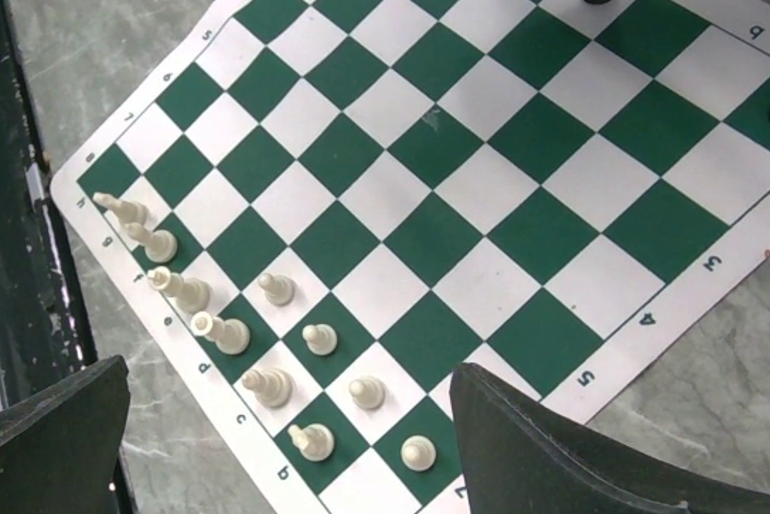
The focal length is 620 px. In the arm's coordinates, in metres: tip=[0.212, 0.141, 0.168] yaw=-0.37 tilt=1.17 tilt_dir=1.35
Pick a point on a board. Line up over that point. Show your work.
Board: pixel (450, 143)
Going straight down, the gripper lands at: (411, 426)
Offset right in the picture ≈ 0.028 m
Offset up in the picture ≈ 0.145 m
Picture right, in the arm's axes = (cos(yaw), sin(yaw)) = (cos(-0.37), sin(-0.37)) = (0.932, -0.362)
Picture up, in the arm's axes = (-sin(yaw), cos(yaw)) = (0.362, 0.932)
Move = offset right · picture right + offset up · picture up = 0.028 · (0.932, -0.362) + 0.145 · (0.362, 0.932) = (0.079, 0.125) m
Target = tip + move = (0.212, 0.141) + (0.079, 0.125) = (0.291, 0.266) m
Distance to move = √(0.079² + 0.125²) = 0.148 m
Lined up before the move (within 0.02 m)? 0.148 ≥ 0.02, so no
